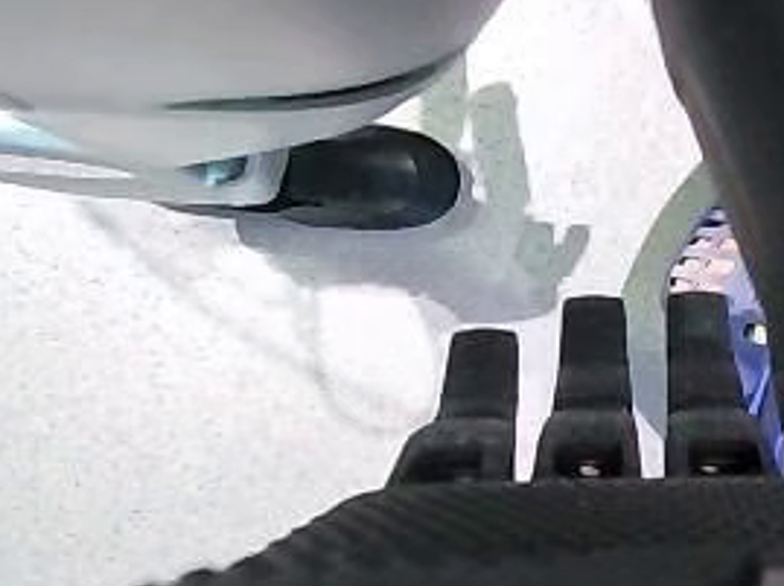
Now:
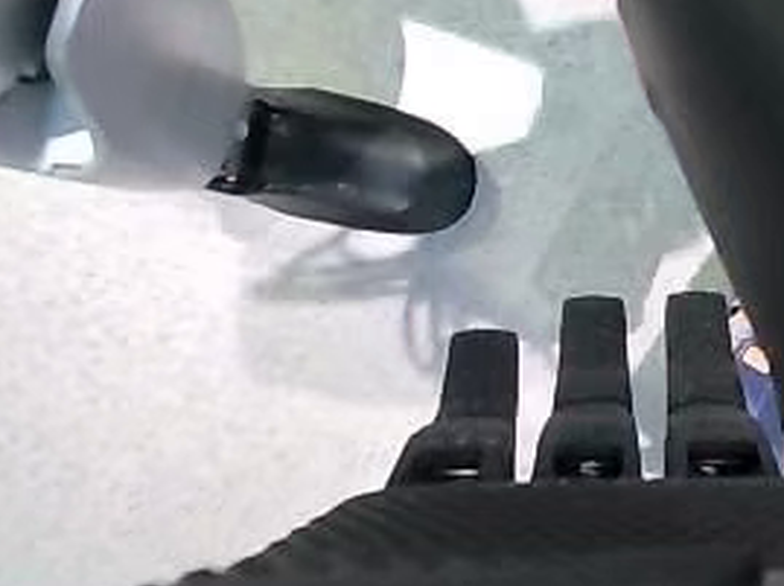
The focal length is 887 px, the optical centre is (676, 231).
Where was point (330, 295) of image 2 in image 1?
[349, 291]
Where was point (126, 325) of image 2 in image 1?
[181, 334]
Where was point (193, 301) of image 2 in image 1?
[235, 308]
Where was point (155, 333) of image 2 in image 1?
[206, 339]
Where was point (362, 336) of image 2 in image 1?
[380, 323]
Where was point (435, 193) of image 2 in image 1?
[425, 196]
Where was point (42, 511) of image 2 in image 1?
[125, 500]
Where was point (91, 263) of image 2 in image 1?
[145, 286]
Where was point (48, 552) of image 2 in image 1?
[133, 534]
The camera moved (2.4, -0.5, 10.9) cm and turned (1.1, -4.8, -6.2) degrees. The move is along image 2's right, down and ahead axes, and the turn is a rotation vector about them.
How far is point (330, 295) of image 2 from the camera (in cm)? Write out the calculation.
Same point in image 1: (349, 291)
Lens distortion: small
Without the rotation = (349, 291) rotated by (-1.1, 4.8, 6.2) degrees = (425, 275)
Parallax in x = 425 - 330 = 95 px
Pixels from centre = 425 - 676 = -251 px
Depth = (focal length * move right - pixels from centre * move ahead) / parallax = (887 * 2.4 - (-251) * 10.9) / 95 = (2128.8 - (-2735.9)) / 95 = 4864.7 / 95 = 51.2 cm
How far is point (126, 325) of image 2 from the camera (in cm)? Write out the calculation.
Same point in image 1: (181, 334)
Lens distortion: small
Without the rotation = (181, 334) rotated by (-1.1, 4.8, 6.2) degrees = (265, 299)
Parallax in x = 265 - 126 = 139 px
Pixels from centre = 265 - 676 = -411 px
Depth = (focal length * move right - pixels from centre * move ahead) / parallax = (887 * 2.4 - (-411) * 10.9) / 139 = (2128.8 - (-4479.9)) / 139 = 6608.7 / 139 = 47.5 cm
